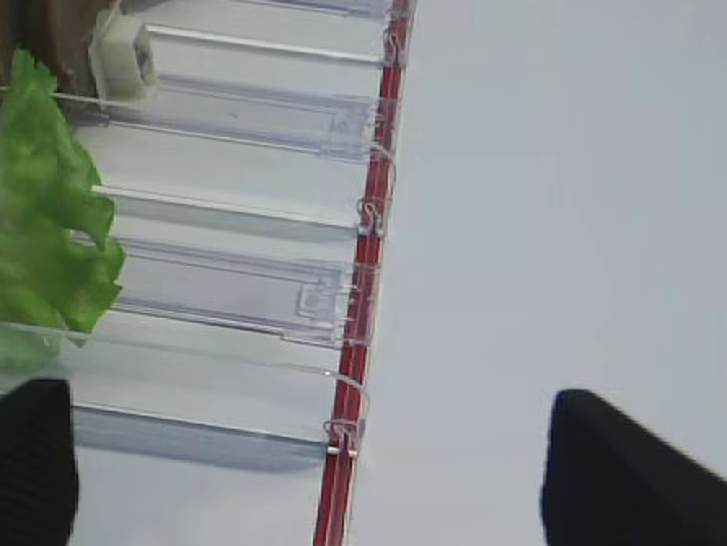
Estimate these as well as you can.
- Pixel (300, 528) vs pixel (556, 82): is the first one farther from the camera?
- No.
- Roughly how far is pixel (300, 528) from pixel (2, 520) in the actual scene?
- 19.7 centimeters.
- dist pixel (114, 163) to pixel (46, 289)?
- 10.8 centimeters.
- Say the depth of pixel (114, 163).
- 36.9 centimeters.
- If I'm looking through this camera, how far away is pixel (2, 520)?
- 9.4 centimeters.
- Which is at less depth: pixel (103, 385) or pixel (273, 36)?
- Pixel (103, 385).
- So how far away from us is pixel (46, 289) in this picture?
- 27.7 centimeters.
